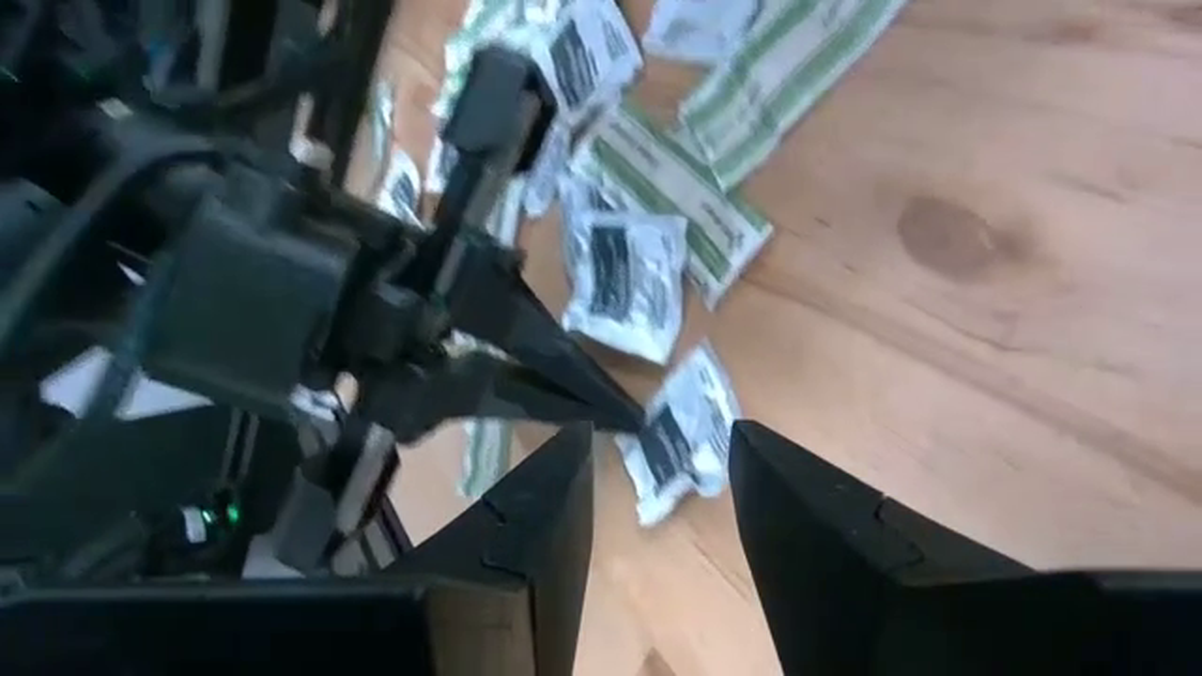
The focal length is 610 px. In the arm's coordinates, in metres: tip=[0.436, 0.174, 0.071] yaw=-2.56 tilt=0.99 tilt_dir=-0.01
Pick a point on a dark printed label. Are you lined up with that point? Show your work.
Dark printed label: at (611, 246)
Going straight down, the gripper lands at: (879, 433)
Error right in the image ≈ -0.096 m
Error up in the image ≈ 0.067 m
Image right, in the arm's axes = (cos(yaw), sin(yaw)) = (cos(-2.56), sin(-2.56)) = (-0.836, -0.549)
Image up, in the arm's axes = (-sin(yaw), cos(yaw)) = (0.549, -0.836)
Move = error right · image right + error up · image up = -0.096 · (-0.836, -0.549) + 0.067 · (0.549, -0.836) = (0.117, -0.003) m
Goal = tip + move = (0.436, 0.174) + (0.117, -0.003) = (0.553, 0.171) m
Distance to move = √(0.117² + (-0.003)²) = 0.117 m
Lined up (within 0.02 m)? 0.117 ≥ 0.02, so no
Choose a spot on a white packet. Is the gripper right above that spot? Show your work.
White packet: at (673, 457)
Going straight down, the gripper lands at: (879, 433)
Error right in the image ≈ -0.067 m
Error up in the image ≈ -0.010 m
Image right, in the arm's axes = (cos(yaw), sin(yaw)) = (cos(-2.56), sin(-2.56)) = (-0.836, -0.549)
Image up, in the arm's axes = (-sin(yaw), cos(yaw)) = (0.549, -0.836)
Move = error right · image right + error up · image up = -0.067 · (-0.836, -0.549) + (-0.010) · (0.549, -0.836) = (0.051, 0.045) m
Goal = tip + move = (0.436, 0.174) + (0.051, 0.045) = (0.487, 0.219) m
Distance to move = √(0.051² + 0.045²) = 0.068 m
Lined up (within 0.02 m)? 0.068 ≥ 0.02, so no
